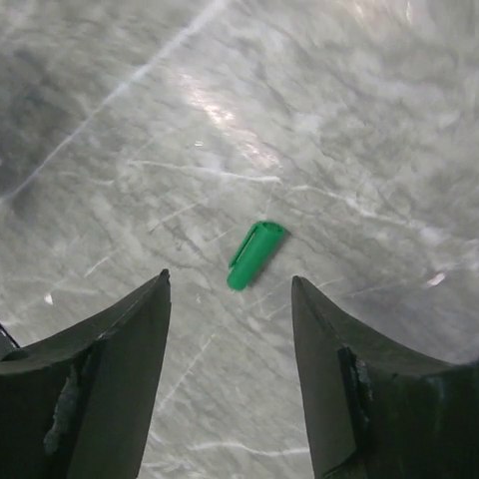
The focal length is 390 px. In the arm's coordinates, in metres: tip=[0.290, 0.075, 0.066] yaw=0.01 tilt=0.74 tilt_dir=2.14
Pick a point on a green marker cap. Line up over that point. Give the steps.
Green marker cap: pixel (265, 235)
Where the gripper would land: (281, 248)
Gap right in the picture ≈ -0.004 m
Gap up in the picture ≈ 0.008 m
Picture right, in the arm's axes = (cos(yaw), sin(yaw)) = (cos(0.01), sin(0.01)) = (1.000, 0.010)
Picture up, in the arm's axes = (-sin(yaw), cos(yaw)) = (-0.010, 1.000)
Move = gap right × picture right + gap up × picture up = -0.004 × (1.000, 0.010) + 0.008 × (-0.010, 1.000) = (-0.004, 0.008) m
Goal = tip + move = (0.290, 0.075) + (-0.004, 0.008) = (0.286, 0.083) m
Distance to move = √((-0.004)² + 0.008²) = 0.009 m
Lined up to begin with (within 0.02 m)? 0.009 < 0.02, so yes
